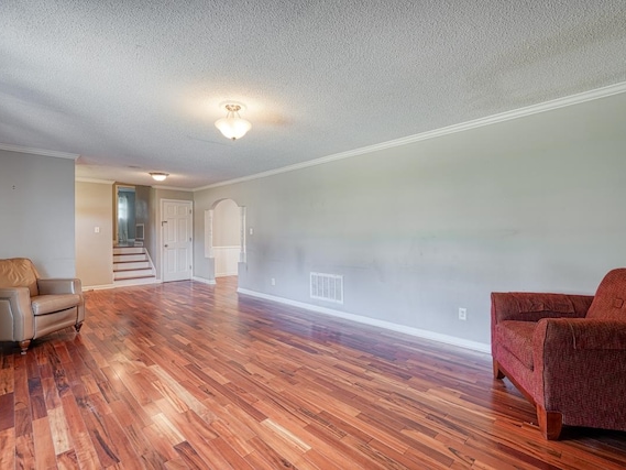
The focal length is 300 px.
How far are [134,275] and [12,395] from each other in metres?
5.33

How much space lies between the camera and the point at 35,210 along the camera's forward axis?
13.3 ft

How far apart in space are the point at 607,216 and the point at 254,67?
3.04 m

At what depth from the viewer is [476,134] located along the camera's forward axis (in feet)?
10.6

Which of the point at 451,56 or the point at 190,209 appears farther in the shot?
the point at 190,209

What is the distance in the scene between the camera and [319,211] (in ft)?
15.7

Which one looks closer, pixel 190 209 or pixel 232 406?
pixel 232 406

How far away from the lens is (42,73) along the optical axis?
2.08 m

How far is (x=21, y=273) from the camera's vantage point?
3580mm

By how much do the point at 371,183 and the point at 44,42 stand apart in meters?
3.42

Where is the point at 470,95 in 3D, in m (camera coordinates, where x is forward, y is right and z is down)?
(2.61, 1.32, -1.18)

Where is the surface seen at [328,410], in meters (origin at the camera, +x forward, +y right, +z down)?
(2.10, 0.10, 1.21)

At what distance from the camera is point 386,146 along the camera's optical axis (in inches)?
156

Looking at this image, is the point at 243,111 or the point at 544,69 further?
the point at 243,111

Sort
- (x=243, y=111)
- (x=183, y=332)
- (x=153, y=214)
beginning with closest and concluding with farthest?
1. (x=243, y=111)
2. (x=183, y=332)
3. (x=153, y=214)

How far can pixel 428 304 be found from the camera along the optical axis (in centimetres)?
356

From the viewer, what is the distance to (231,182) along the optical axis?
6507 millimetres

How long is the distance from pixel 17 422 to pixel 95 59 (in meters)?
2.41

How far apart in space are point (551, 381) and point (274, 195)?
4551 mm

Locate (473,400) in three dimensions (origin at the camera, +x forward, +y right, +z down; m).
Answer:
(2.27, 1.18, 1.22)

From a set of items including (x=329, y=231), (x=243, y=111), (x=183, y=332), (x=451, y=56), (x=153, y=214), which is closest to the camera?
(x=451, y=56)

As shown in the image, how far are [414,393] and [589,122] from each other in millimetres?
2682

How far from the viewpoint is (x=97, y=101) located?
2560 millimetres
